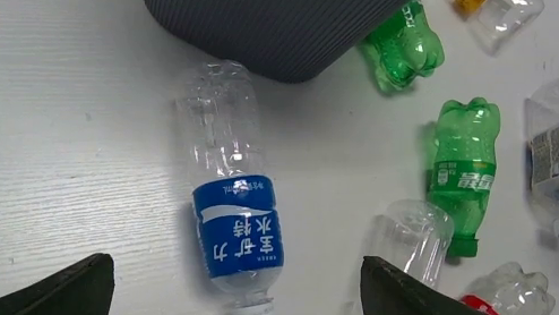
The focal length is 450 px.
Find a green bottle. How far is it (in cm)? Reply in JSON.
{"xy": [469, 128], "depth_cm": 43.5}
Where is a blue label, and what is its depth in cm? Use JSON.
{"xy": [240, 233], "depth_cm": 31.0}
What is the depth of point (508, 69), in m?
0.576
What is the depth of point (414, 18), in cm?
44.3
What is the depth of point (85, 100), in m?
0.354
